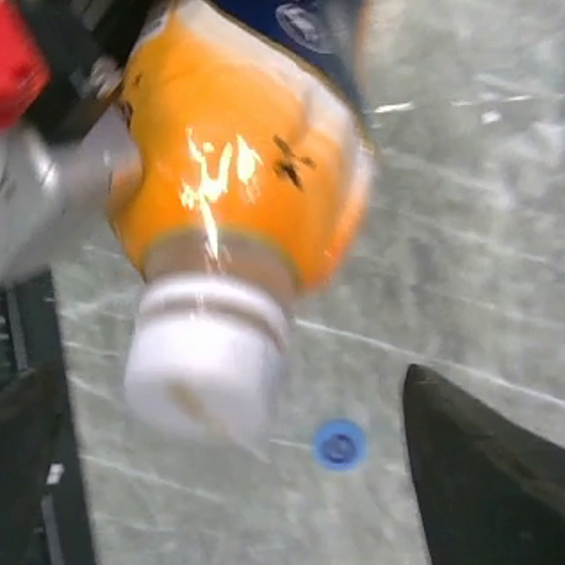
Question: I'm trying to figure out the layout here. Is the small round blue plastic cap at <339, 441> on the left or the right of the white cap at <205, 369> in the photo?
Answer: right

Question: Robot gripper fingers open to 5.9 centimetres: is the small round blue plastic cap at <339, 441> too wide to fit between them?
Answer: no

Question: When the small round blue plastic cap at <339, 441> is moved over to the white cap at <205, 369>, does it end up farther from the camera or closer to it?
Answer: closer

Question: In terms of width, is the white cap at <205, 369> smaller than 5 centimetres?
Answer: yes

